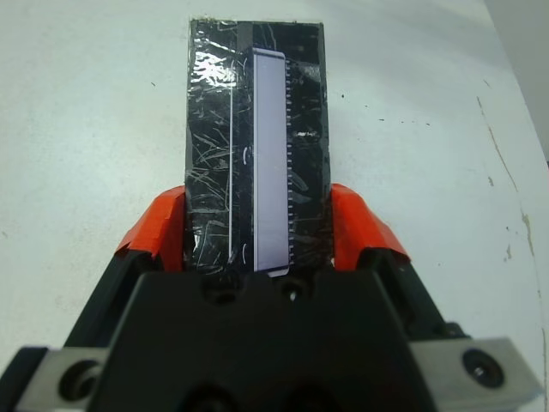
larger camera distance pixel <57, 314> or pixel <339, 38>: Pixel <339, 38>
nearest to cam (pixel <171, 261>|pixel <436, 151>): Pixel <171, 261>
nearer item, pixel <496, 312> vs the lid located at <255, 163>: The lid located at <255, 163>
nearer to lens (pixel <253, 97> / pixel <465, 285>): Pixel <253, 97>
